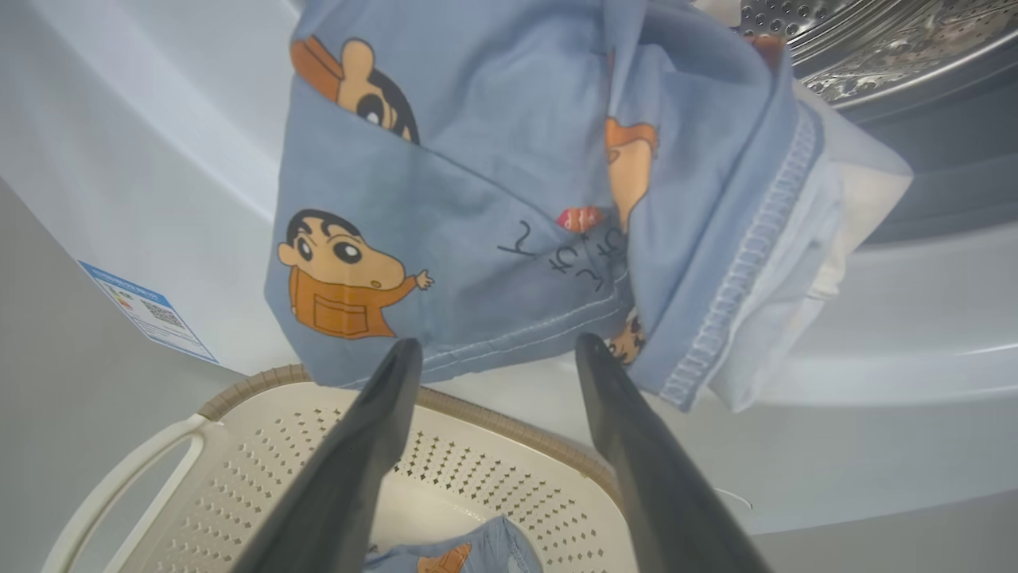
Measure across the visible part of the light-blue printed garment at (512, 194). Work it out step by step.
Actual span ~ 13.2 cm
Edge pixels: (280, 179), (791, 212)
Apparent span = sqrt((791 - 280)**2 + (212 - 179)**2) = 512 px
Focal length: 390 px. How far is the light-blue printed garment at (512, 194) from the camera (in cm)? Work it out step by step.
Distance from the camera = focal length * actual span / apparent span = 390 * 13.2 / 512 = 10.1 cm
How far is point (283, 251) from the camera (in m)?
0.127
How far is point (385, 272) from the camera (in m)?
0.123
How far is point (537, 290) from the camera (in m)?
0.122
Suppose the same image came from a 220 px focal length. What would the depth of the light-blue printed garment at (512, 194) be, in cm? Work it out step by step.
Distance from the camera = focal length * actual span / apparent span = 220 * 13.2 / 512 = 5.7 cm
